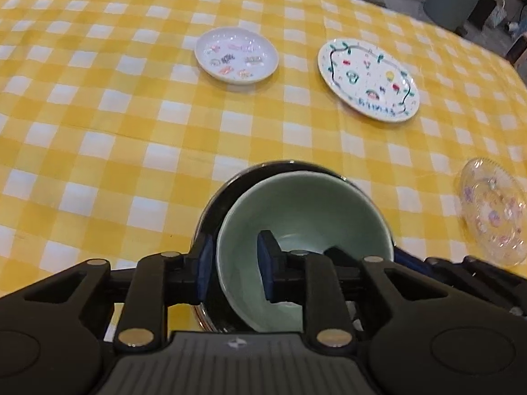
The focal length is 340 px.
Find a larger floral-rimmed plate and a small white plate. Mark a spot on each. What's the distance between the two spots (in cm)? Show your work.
Larger floral-rimmed plate: at (364, 76), depth ≈ 41.0 cm
Small white plate: at (233, 54), depth ≈ 39.4 cm
Offset in the image plane ≈ 17.1 cm
Depth offset = 41.0 - 39.4 = 1.6 cm
Distance = √(offset in the image plane² + depth offset²) = √(17.1² + 1.6²) = 17.2 cm
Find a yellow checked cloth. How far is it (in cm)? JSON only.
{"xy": [54, 127], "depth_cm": 30.5}
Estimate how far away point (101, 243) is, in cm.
25.5
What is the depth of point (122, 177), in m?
0.290
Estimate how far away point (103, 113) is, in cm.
32.4
